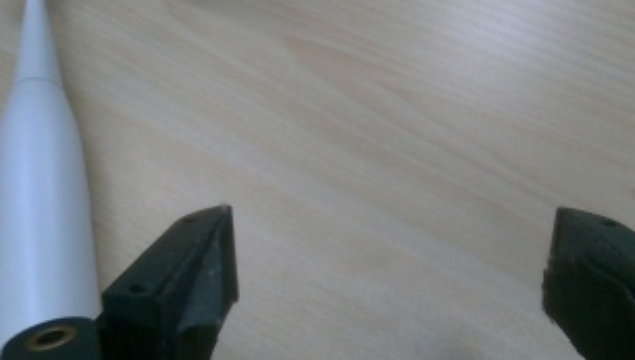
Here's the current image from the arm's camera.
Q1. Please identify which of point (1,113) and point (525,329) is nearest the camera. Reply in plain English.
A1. Point (525,329), I think.

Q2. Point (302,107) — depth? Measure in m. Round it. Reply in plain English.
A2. 0.18 m or so.

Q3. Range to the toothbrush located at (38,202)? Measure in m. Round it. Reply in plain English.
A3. It's roughly 0.14 m from the lens.

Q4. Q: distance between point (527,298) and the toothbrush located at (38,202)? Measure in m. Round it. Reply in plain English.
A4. Just about 0.16 m.

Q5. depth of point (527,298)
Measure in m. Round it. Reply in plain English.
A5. Around 0.14 m.

